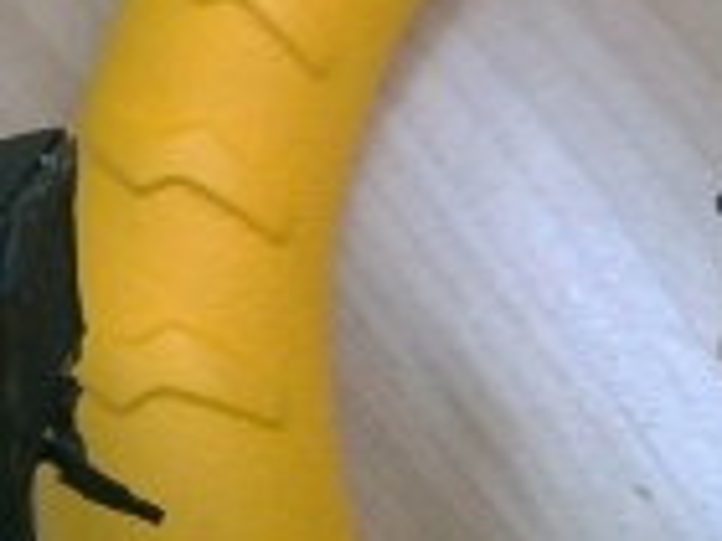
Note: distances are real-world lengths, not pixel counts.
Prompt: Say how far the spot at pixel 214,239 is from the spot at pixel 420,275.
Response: 48 mm.

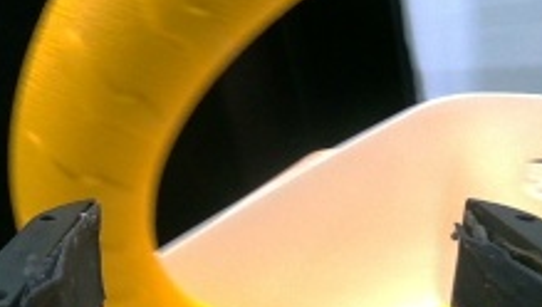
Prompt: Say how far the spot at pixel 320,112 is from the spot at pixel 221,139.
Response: 404 mm.

